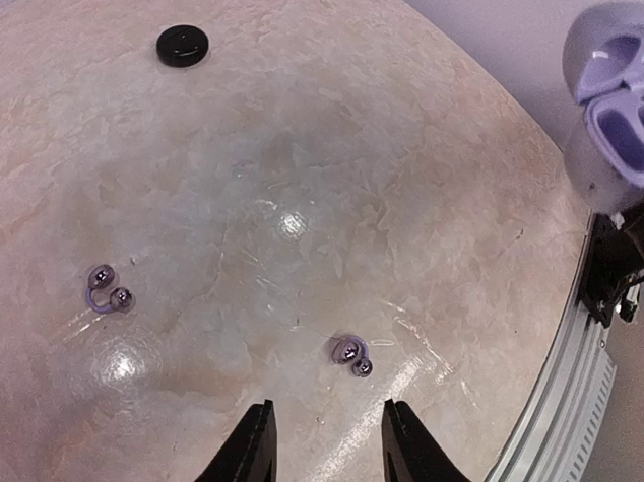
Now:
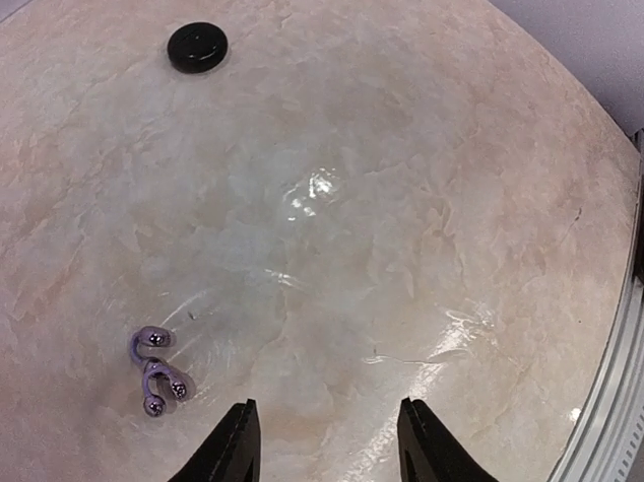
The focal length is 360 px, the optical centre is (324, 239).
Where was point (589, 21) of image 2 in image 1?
[551, 68]
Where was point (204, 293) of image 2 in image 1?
[148, 244]
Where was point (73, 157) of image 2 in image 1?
[59, 118]
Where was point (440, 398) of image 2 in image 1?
[360, 378]
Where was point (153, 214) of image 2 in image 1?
[118, 173]
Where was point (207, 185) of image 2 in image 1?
[168, 156]
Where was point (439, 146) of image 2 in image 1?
[383, 155]
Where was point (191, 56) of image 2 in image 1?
[175, 51]
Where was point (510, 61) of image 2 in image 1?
[467, 95]
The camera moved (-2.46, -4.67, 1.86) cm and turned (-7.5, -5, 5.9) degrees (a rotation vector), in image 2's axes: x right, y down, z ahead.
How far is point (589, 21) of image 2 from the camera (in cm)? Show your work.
Same point in image 1: (551, 68)
Lens distortion: too large to triangulate
Depth ≈ 36.6 cm
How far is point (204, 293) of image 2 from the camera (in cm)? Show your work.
Same point in image 1: (148, 244)
Lens distortion: too large to triangulate
Depth ≈ 20.5 cm
